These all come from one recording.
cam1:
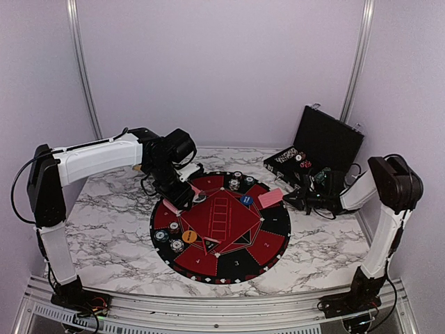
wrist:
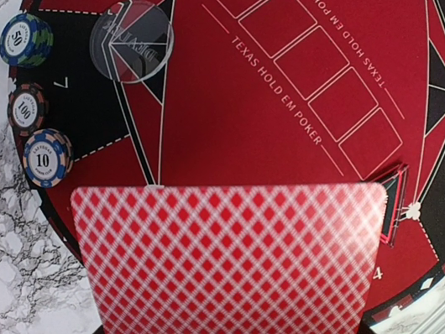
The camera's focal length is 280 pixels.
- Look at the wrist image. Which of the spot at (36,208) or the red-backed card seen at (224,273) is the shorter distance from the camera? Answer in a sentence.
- It looks like the red-backed card seen at (224,273) is nearer.
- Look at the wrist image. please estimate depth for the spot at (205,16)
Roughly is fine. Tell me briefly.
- Depth: 7 inches.
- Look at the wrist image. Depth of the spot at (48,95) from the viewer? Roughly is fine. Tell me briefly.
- Around 7 inches.
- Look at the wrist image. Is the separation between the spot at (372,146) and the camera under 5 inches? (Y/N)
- N.
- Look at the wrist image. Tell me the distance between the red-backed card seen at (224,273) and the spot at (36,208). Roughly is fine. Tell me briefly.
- Around 9 inches, point to point.
